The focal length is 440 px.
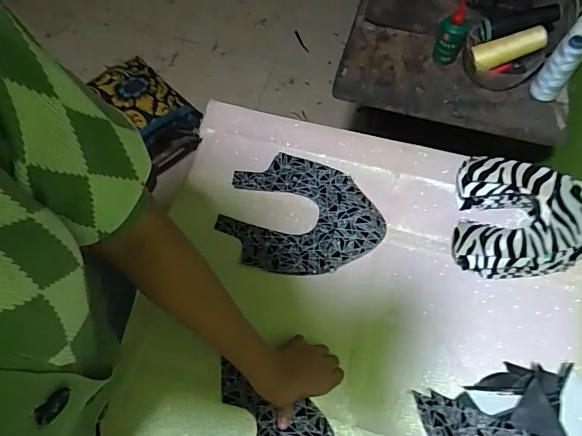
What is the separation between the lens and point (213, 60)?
1922 millimetres

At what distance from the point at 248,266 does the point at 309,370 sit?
7.36 inches

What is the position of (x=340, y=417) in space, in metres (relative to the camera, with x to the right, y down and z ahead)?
(0.061, 0.249, 0.552)

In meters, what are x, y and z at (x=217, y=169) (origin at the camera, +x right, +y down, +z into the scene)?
(-0.118, -0.078, 0.711)

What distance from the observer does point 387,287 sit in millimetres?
623

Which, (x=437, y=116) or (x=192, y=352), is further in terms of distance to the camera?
(x=437, y=116)

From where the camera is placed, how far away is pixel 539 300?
0.61m

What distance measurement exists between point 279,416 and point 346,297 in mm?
177

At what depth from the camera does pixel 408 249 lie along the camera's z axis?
0.65 metres

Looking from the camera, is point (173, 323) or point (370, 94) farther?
point (370, 94)

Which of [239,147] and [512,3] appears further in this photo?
[512,3]

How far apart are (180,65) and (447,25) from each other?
147.8cm

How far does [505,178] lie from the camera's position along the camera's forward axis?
2.023 feet

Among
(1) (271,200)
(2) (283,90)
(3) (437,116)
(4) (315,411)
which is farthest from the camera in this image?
(2) (283,90)

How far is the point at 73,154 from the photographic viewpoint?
266 millimetres

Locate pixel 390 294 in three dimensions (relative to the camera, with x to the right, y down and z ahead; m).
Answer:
(0.139, 0.107, 0.620)

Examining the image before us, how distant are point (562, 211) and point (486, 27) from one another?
1.162ft

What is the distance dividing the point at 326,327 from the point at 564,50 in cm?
55.1

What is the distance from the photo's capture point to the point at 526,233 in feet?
1.93

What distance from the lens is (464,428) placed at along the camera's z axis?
20.84 inches

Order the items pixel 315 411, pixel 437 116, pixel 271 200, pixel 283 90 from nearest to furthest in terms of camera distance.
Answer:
pixel 315 411 → pixel 271 200 → pixel 437 116 → pixel 283 90

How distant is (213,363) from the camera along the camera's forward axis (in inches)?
22.94

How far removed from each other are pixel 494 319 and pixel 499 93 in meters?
0.41
